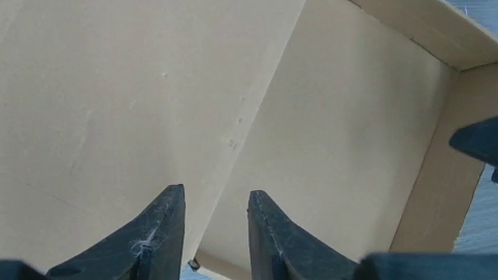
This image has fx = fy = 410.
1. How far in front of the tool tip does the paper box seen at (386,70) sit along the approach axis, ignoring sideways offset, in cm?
Still 20.7 cm.
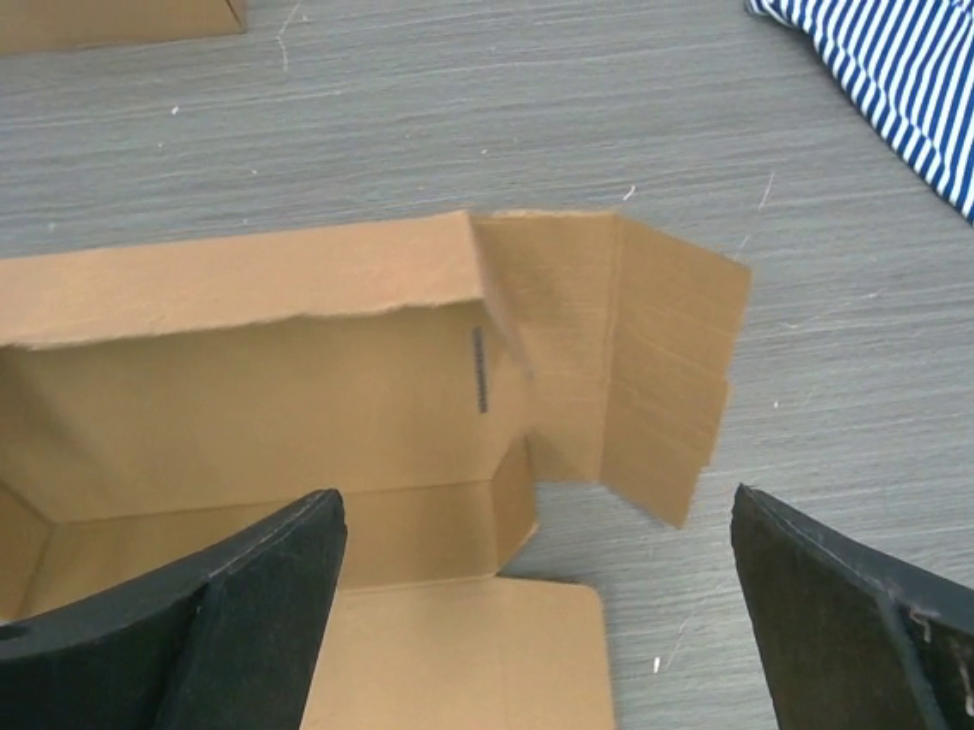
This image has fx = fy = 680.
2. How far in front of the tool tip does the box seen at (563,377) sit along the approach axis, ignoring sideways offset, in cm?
Still 14.3 cm.
